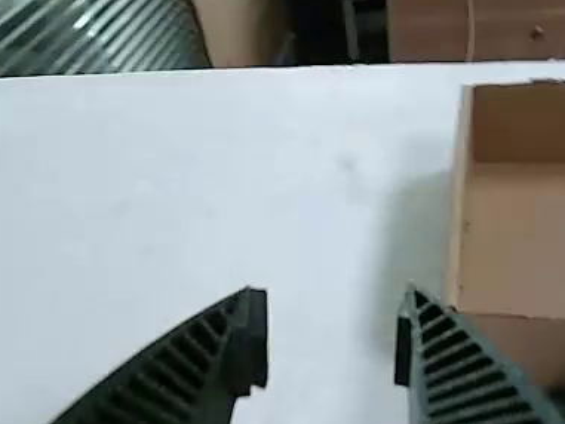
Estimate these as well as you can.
depth of the surface at (91,349) (inches) = 12.2
est. distance the surface at (243,94) to the surface at (245,186) (inches) = 4.4
straight-line distance the surface at (91,349) to the surface at (438,215) (inches) = 7.2
the surface at (245,186) depth (inches) = 15.5
the surface at (243,94)/the surface at (344,313) closer to camera = surface at (344,313)
sensor-to-surface at (125,101) distance (inches) = 19.6
camera-to-surface at (337,393) distance (inches) = 10.8
depth reading for the surface at (438,215) (inches) = 13.8
